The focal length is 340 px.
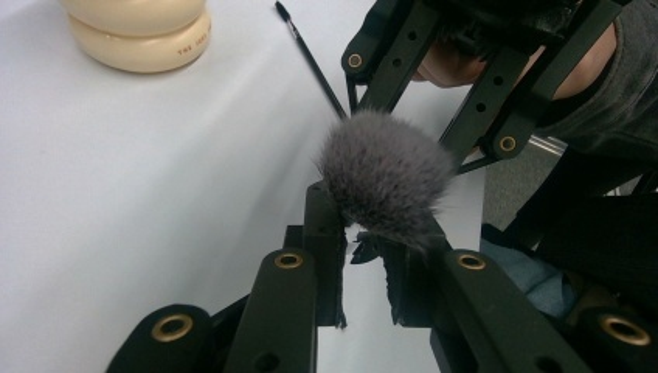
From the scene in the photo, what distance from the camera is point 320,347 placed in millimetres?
193

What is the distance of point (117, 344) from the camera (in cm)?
17.4

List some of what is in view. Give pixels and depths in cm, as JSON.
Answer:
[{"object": "brush", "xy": [385, 176], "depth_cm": 8.6}]

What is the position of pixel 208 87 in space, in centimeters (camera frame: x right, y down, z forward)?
(-9.7, -7.9, 27.0)

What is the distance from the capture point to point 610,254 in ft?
0.991

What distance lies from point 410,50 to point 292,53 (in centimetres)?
19.2

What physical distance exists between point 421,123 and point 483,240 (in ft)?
0.495

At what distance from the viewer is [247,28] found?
12.41 inches

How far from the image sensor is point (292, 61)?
30.5cm

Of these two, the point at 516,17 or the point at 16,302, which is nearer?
the point at 516,17

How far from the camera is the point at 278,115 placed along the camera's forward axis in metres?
0.270

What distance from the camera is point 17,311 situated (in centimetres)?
17.2

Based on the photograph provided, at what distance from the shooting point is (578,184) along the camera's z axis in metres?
0.391

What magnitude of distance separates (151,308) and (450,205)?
0.214 metres

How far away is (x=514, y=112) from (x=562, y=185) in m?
0.347

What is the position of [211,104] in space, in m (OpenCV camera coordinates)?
(-0.092, -0.064, 0.263)

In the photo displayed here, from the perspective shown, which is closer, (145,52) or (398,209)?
(398,209)

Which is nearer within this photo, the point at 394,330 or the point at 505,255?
the point at 394,330
